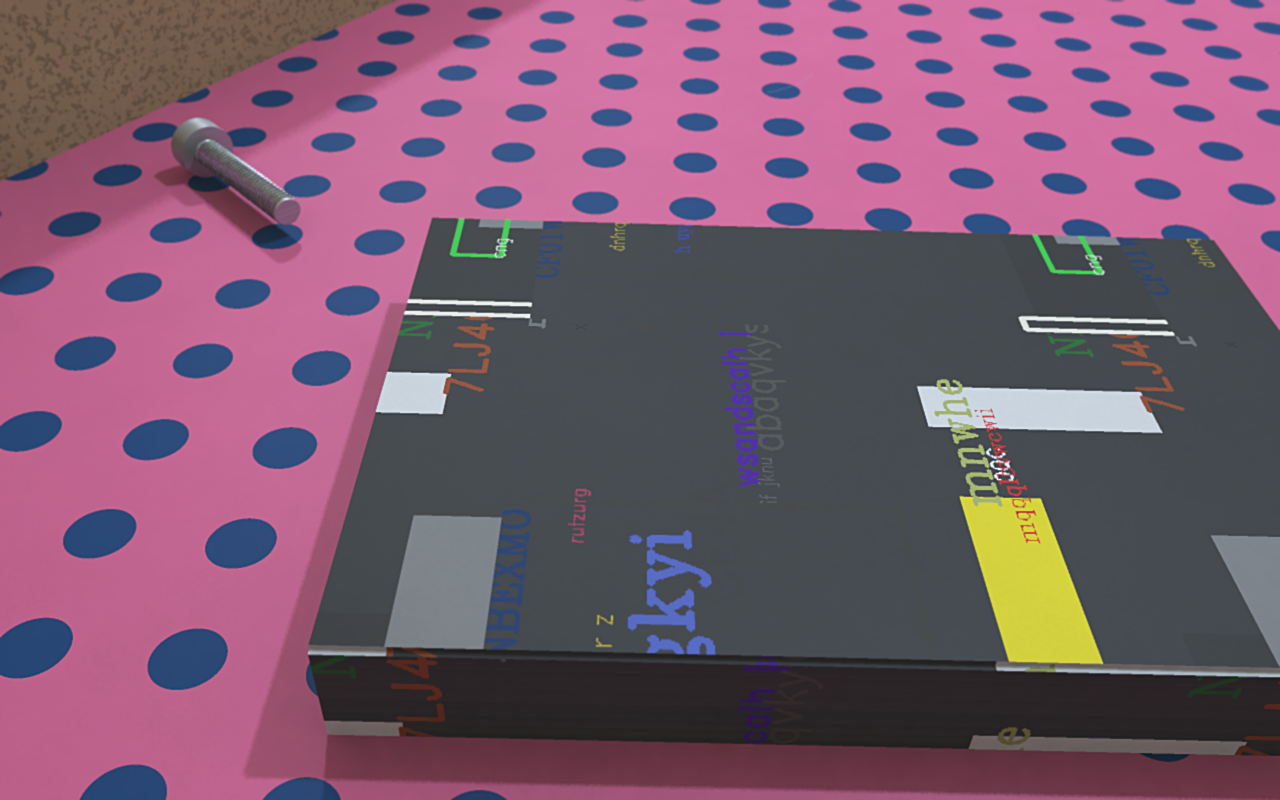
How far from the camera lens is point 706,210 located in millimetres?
325

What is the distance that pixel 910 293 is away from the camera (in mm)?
256

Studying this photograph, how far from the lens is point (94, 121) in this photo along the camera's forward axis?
0.346m

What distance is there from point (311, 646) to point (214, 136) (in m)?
0.202

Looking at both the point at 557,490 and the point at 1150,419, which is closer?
the point at 557,490

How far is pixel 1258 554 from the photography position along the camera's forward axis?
7.72 inches

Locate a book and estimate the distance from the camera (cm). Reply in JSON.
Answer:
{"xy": [816, 494], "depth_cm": 20.4}

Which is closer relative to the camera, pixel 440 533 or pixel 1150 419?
pixel 440 533

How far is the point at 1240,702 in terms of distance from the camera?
18.1 cm

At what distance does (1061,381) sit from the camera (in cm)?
23.2

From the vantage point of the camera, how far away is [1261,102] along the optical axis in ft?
1.291

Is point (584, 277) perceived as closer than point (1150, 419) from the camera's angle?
No

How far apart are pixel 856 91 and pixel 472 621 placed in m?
0.273

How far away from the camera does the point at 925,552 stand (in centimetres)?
19.4

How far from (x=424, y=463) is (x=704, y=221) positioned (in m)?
0.141

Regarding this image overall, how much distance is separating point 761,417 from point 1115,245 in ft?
0.370

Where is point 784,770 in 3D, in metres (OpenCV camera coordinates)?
(0.023, 0.060, 0.186)

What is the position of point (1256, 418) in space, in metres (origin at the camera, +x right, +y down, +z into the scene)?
(0.121, 0.004, 0.225)
